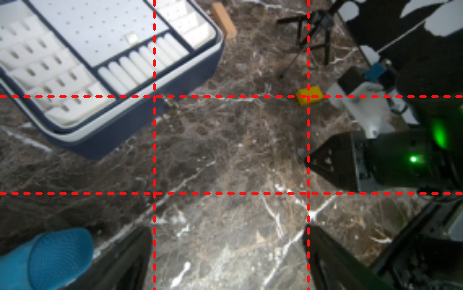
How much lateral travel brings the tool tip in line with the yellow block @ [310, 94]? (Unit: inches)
The side-to-side move that centers the gripper on the yellow block @ [310, 94] is 7.0 in right.

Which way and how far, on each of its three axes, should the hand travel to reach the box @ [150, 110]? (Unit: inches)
To land the fingertips on the box @ [150, 110], translate the gripper 4.0 in left, 1.0 in up and 5.7 in forward.

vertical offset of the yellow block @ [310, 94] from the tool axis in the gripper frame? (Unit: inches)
Looking through the wrist camera, the vertical separation between the gripper's forward line and the yellow block @ [310, 94] is 0.6 in up.

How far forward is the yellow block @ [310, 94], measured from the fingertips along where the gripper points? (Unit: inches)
Depth-wise, along the approach, the yellow block @ [310, 94] lies in front of the fingers by 11.4 in.

